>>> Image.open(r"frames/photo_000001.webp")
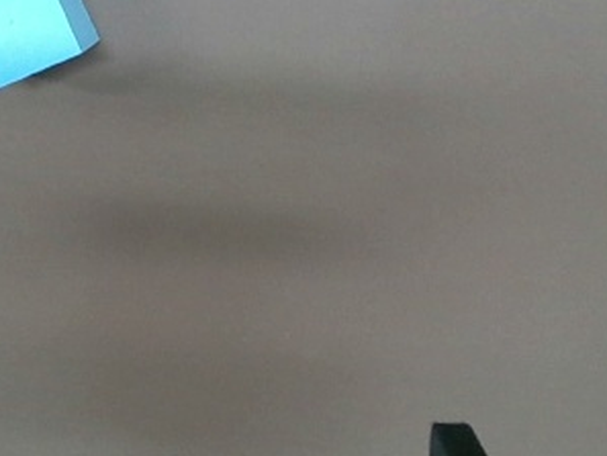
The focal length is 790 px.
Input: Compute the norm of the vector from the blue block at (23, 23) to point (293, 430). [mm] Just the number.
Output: 365
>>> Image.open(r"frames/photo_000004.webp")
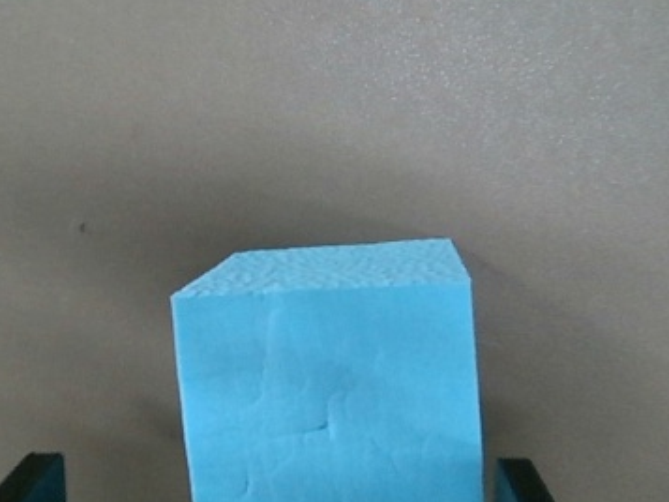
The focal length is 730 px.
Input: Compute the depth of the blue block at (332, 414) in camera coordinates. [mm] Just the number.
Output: 136
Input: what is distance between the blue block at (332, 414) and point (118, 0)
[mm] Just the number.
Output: 124
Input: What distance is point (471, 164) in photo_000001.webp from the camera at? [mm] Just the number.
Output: 563
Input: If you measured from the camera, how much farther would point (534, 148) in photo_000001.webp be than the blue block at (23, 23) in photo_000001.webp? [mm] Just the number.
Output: 116
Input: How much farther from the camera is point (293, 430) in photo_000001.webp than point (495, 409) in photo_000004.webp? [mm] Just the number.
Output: 430
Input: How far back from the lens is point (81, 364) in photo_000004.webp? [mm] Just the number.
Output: 207
